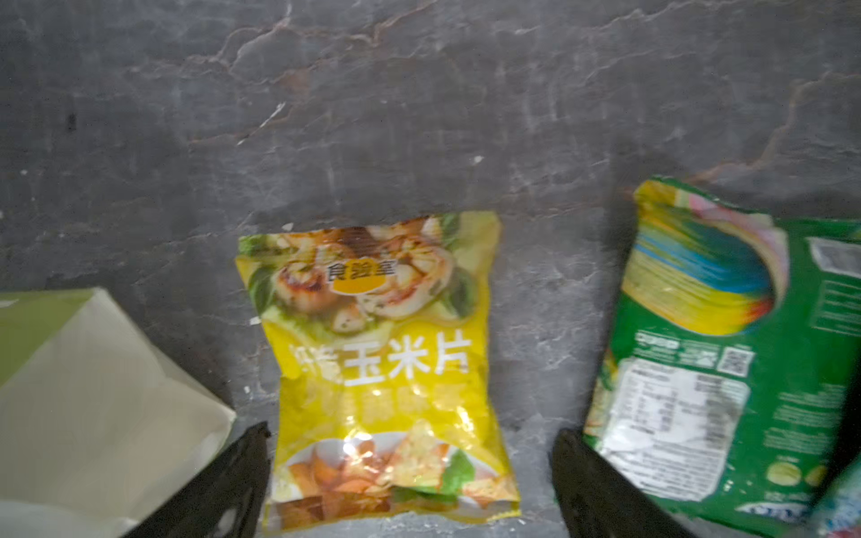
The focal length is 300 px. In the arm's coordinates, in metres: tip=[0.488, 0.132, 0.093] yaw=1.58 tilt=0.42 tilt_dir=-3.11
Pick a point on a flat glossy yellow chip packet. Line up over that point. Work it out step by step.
Flat glossy yellow chip packet: at (387, 363)
Where the gripper would land: (409, 392)
Gap right in the image ≈ -0.010 m
Gap up in the image ≈ 0.011 m
Image right, in the arm's axes = (cos(yaw), sin(yaw)) = (cos(1.58), sin(1.58)) = (-0.009, 1.000)
Image up, in the arm's axes = (-sin(yaw), cos(yaw)) = (-1.000, -0.009)
Move = gap right * image right + gap up * image up = -0.010 * (-0.009, 1.000) + 0.011 * (-1.000, -0.009) = (-0.011, -0.010) m
Target = tip + move = (0.488, 0.132) + (-0.011, -0.010) = (0.477, 0.122) m
Length of the move = sqrt((-0.011)^2 + (-0.010)^2) = 0.015 m
Lined up before the move (within 0.02 m)? 0.015 < 0.02, so yes
